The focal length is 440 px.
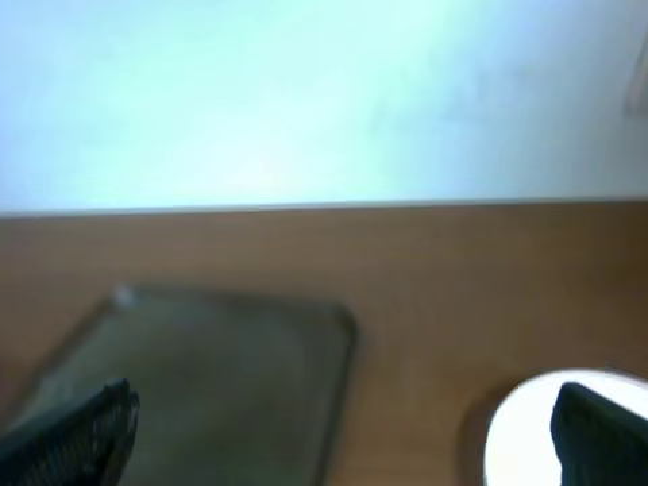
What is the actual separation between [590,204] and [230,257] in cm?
51.6

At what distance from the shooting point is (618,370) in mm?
381

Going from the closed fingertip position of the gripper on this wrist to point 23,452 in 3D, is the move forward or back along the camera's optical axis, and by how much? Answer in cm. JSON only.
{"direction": "back", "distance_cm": 3.0}

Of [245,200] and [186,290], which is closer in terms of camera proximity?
[186,290]

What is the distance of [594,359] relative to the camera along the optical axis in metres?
0.393

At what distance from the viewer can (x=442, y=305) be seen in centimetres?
46.9

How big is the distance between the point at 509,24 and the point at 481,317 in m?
0.350

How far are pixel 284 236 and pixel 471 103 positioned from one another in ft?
1.008

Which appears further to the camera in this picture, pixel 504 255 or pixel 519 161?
pixel 519 161

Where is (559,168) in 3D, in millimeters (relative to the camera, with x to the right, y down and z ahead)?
(337, -107, 609)

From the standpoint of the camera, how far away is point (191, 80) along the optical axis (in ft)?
1.889

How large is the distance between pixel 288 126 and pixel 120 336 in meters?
0.335

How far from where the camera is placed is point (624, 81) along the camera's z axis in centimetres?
53.7

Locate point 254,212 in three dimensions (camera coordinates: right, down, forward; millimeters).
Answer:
(-104, -46, 669)

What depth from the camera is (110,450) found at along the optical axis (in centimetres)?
8.7

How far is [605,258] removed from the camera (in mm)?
513

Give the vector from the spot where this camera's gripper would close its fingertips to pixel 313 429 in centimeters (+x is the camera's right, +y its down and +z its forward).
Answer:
(-1.2, 11.9, 26.5)

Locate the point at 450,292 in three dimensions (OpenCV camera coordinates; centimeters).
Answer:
(14.2, 5.5, 48.7)

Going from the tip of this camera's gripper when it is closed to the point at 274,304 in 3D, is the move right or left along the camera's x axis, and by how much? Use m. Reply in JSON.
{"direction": "left", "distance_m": 0.058}

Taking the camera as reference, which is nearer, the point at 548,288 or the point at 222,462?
the point at 222,462

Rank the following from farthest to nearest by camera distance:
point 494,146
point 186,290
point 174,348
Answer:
point 494,146 > point 186,290 > point 174,348

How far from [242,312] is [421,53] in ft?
1.247

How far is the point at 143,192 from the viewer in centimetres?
67.9

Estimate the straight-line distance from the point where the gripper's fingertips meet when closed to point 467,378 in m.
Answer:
0.333

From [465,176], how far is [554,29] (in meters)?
0.211

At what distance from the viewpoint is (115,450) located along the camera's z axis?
89mm

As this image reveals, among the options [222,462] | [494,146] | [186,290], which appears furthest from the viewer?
[494,146]
